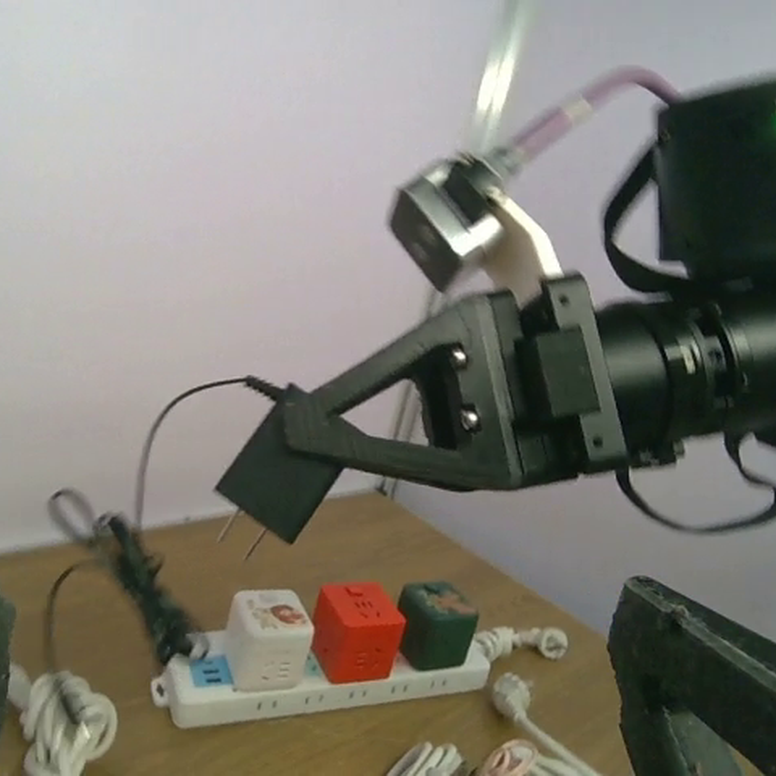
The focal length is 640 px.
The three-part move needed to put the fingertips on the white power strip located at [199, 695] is 0.08 m to the left, 0.35 m down and 0.27 m forward.
